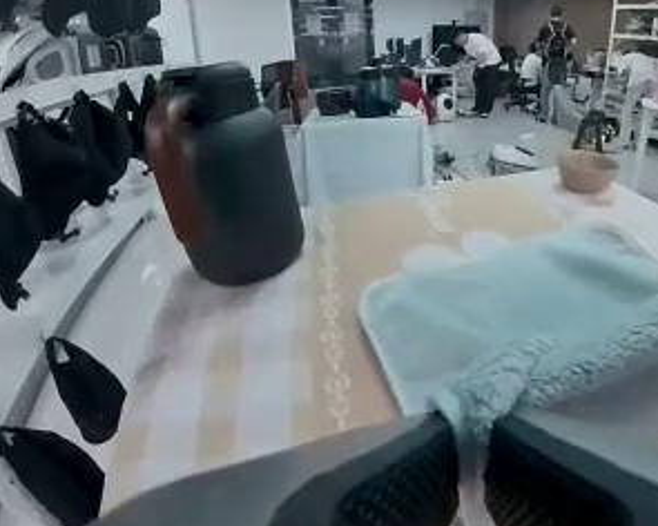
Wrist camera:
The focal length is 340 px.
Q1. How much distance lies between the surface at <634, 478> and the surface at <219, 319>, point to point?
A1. Roughly 33.9 cm.

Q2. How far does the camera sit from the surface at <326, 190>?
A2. Roughly 171.3 cm.

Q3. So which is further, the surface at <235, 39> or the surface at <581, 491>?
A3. The surface at <235, 39>.

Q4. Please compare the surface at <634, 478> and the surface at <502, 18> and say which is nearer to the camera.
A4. The surface at <634, 478>.

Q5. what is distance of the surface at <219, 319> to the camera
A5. Roughly 34.1 cm.

